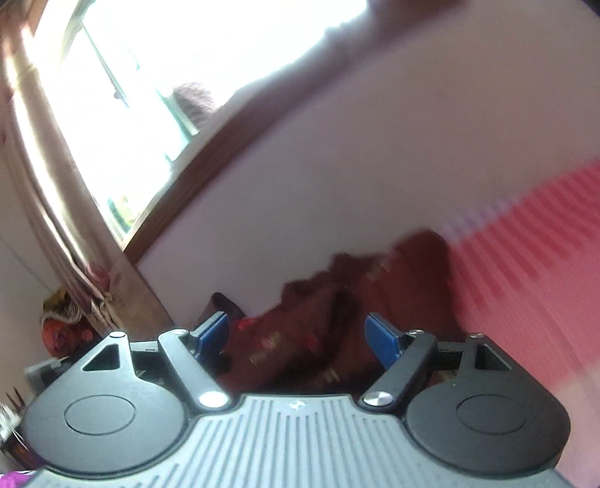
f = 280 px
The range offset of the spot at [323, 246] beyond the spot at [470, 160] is 186 millimeters.
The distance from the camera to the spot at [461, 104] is 348 millimeters.
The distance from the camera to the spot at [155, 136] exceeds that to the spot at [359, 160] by 250 millimeters.
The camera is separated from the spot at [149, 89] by 641 millimeters.
